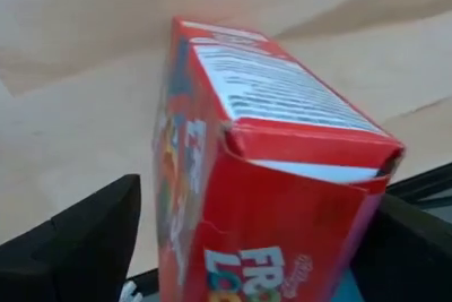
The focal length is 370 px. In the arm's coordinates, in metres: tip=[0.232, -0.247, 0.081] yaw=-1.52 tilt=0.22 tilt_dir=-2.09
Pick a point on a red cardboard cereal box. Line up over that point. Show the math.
Red cardboard cereal box: at (276, 161)
Spot straight below the gripper: (240, 192)
Offset right in the image: about -0.003 m
Offset up in the image: about 0.031 m
Image right, in the arm's axes = (cos(yaw), sin(yaw)) = (cos(-1.52), sin(-1.52)) = (0.051, -0.999)
Image up, in the arm's axes = (-sin(yaw), cos(yaw)) = (0.999, 0.051)
Move = offset right * image right + offset up * image up = -0.003 * (0.051, -0.999) + 0.031 * (0.999, 0.051) = (0.031, 0.005) m
New position = tip + move = (0.232, -0.247) + (0.031, 0.005) = (0.263, -0.242) m
Distance to move = sqrt(0.031^2 + 0.005^2) = 0.031 m
Lined up to begin with (within 0.02 m)? 0.031 >= 0.02, so no
